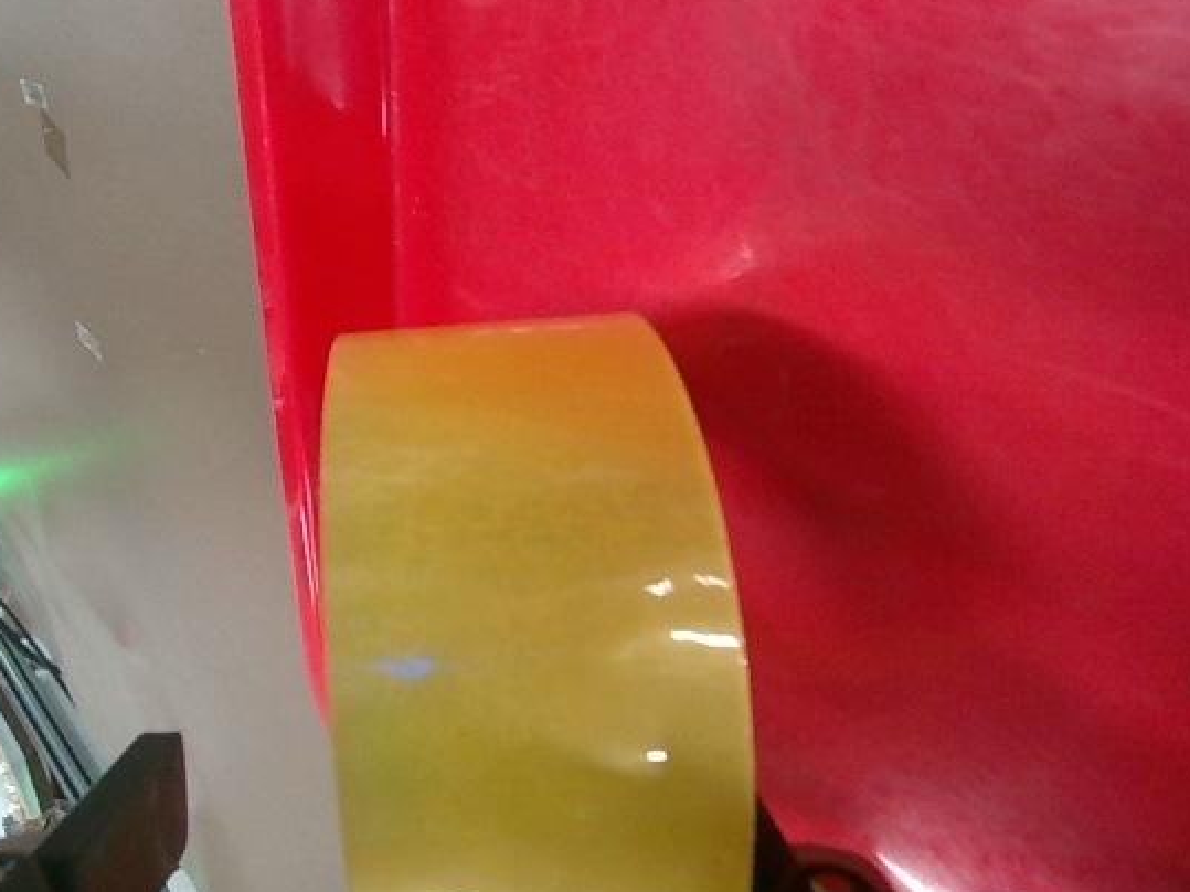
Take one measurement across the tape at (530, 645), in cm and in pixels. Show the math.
Physical size: about 5.1 cm
Opposite edges: (328, 665), (742, 637)
Size in the image = sqrt((742 - 328)^2 + (665 - 637)^2) = 415 px
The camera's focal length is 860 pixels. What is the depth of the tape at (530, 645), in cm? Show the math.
Distance from the camera = focal length * physical size / size in the image = 860 * 5.1 / 415 = 10.6 cm
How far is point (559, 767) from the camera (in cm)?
10.4
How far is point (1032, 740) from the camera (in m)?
0.14
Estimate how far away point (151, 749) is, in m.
0.14
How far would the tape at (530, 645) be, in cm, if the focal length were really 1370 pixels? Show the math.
Distance from the camera = focal length * physical size / size in the image = 1370 * 5.1 / 415 = 16.8 cm
